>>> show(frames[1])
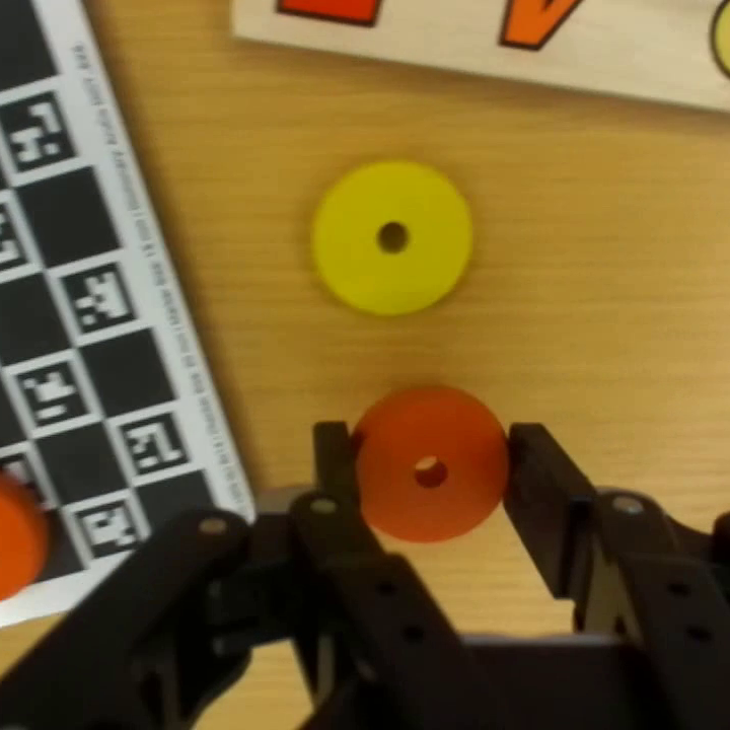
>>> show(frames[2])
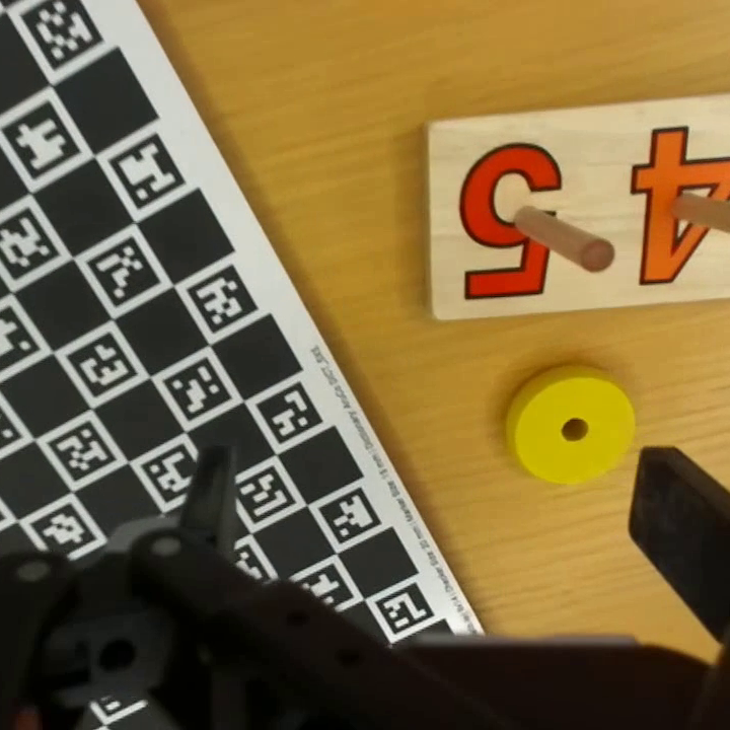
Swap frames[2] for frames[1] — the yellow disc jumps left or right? left
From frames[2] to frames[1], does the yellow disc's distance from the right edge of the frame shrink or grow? grow
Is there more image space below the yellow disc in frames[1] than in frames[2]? yes
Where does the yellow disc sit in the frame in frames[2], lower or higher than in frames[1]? lower
